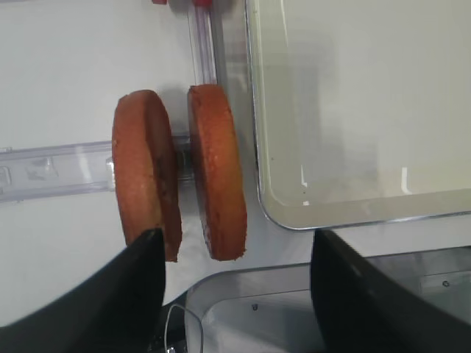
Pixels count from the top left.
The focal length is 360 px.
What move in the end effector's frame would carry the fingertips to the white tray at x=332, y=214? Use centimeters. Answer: Right 6.8cm / down 5.9cm / forward 12.0cm
